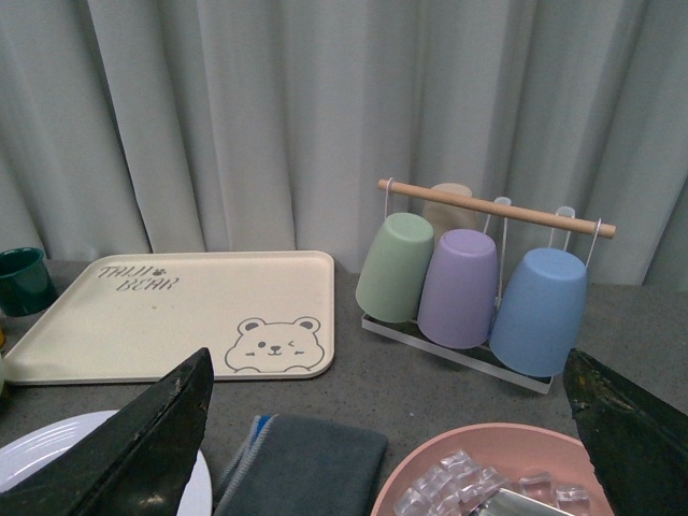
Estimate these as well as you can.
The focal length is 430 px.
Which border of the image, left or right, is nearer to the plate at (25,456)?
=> Left
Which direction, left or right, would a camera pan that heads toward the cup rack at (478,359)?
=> Right
